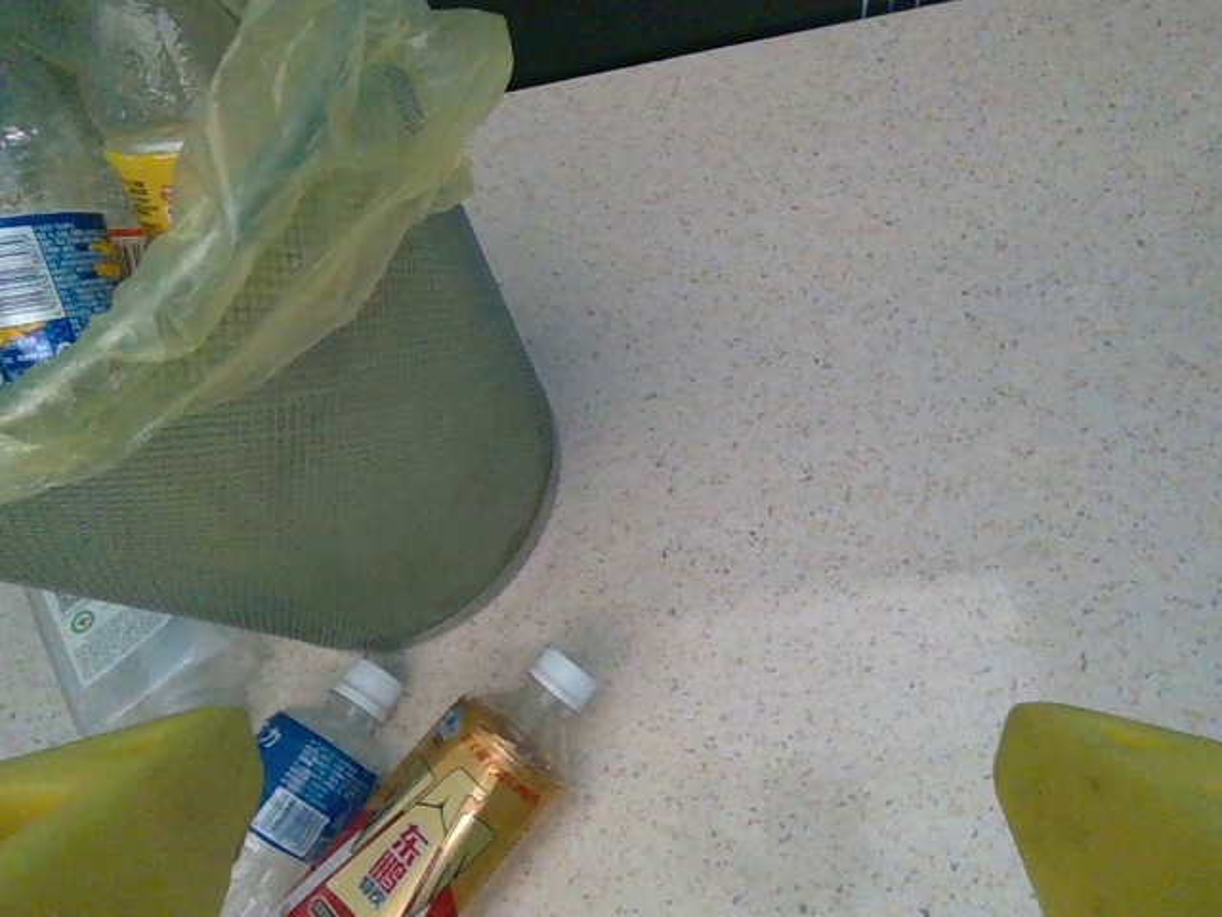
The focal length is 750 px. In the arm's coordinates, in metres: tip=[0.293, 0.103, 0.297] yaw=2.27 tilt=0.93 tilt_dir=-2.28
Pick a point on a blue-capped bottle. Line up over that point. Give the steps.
Blue-capped bottle: at (62, 272)
Spot straight below the gripper: (748, 803)
Error right in the image ≈ -0.227 m
Error up in the image ≈ 0.175 m
Image right, in the arm's axes = (cos(yaw), sin(yaw)) = (cos(2.27), sin(2.27)) = (-0.644, 0.765)
Image up, in the arm's axes = (-sin(yaw), cos(yaw)) = (-0.765, -0.644)
Move = error right · image right + error up · image up = -0.227 · (-0.644, 0.765) + 0.175 · (-0.765, -0.644) = (0.012, -0.286) m
Goal = tip + move = (0.293, 0.103) + (0.012, -0.286) = (0.305, -0.183) m
Length of the move = √(0.012² + (-0.286)²) = 0.286 m
Lined up before moving (within 0.02 m)? 0.286 ≥ 0.02, so no
